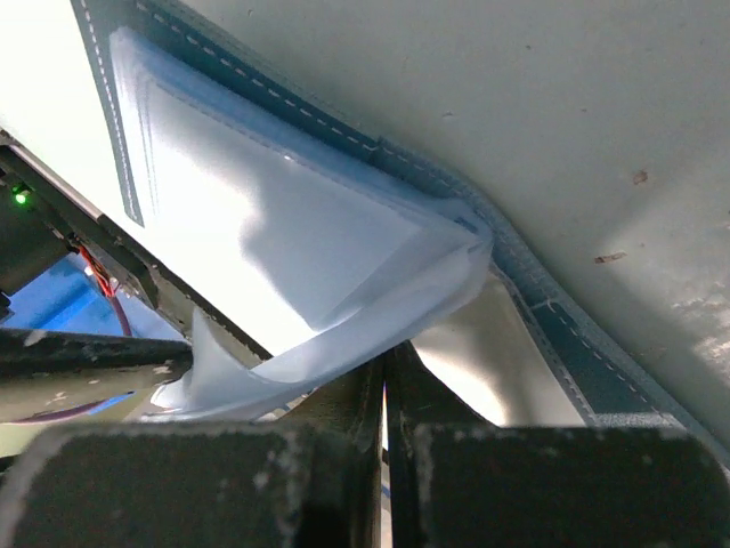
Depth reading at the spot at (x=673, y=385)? I'd say 91 mm.
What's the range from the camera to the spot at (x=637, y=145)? Maybe 64 mm.
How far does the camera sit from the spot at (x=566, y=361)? About 99 mm from the camera.
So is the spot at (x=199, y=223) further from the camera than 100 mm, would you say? Yes.
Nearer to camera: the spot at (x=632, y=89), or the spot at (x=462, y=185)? the spot at (x=632, y=89)
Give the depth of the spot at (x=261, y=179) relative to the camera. Its depth is about 107 mm.
